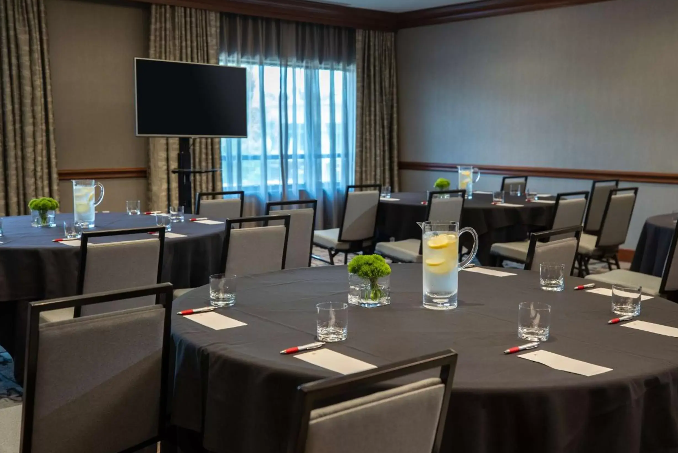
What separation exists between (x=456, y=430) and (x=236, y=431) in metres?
0.59

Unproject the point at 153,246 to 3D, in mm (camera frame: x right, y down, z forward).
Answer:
(-877, 95, 3343)

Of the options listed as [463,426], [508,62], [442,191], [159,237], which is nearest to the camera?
[463,426]

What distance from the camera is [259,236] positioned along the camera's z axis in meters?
3.75

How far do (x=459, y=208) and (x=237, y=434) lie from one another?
3860 millimetres

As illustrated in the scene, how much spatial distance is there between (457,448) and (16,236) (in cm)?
309

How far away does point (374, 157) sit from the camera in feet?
30.2

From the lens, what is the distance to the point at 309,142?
28.2 ft

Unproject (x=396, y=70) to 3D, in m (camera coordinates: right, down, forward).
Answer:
(0.77, -2.08, 9.44)

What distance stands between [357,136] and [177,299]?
6.63 metres

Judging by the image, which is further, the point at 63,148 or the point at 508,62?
the point at 508,62

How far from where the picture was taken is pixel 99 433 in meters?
1.92

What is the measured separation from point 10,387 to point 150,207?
12.1 ft

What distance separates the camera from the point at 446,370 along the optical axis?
1410 millimetres

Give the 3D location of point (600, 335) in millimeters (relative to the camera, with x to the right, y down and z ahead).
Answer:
(769, 320, 2084)

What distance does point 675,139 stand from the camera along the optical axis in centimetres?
685

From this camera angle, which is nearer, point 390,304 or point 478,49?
point 390,304

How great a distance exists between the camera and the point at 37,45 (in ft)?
20.9

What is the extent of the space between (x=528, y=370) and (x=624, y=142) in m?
6.09

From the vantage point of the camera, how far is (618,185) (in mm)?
7145

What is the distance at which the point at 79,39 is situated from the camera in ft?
22.3

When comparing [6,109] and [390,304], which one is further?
[6,109]

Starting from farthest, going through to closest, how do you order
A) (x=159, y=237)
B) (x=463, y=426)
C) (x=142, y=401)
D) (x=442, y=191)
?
1. (x=442, y=191)
2. (x=159, y=237)
3. (x=142, y=401)
4. (x=463, y=426)
